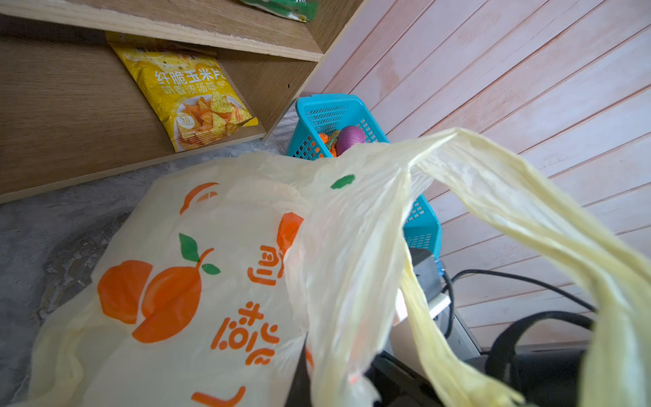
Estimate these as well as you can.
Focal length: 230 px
Question: Tell me how far into the scene pixel [129, 195] sits, measured from the camera.
Answer: ~0.244 m

Question: how far away is pixel [431, 219] from the camera in this shot
Answer: ~0.529 m

Question: the depth at pixel [498, 253]?
Answer: ~0.541 m

Question: What is the direct line distance between pixel [421, 37] and pixel [588, 115]?
Answer: ~0.321 m

Question: What depth does the camera see pixel [421, 37] at?
Answer: ~0.470 m

Question: Work out how far pixel [588, 115] is from the camera's viewpoint.
Answer: ~0.395 m

Question: Of pixel [192, 37] and pixel [393, 76], which has the smaller depth?
Answer: Pixel [192, 37]

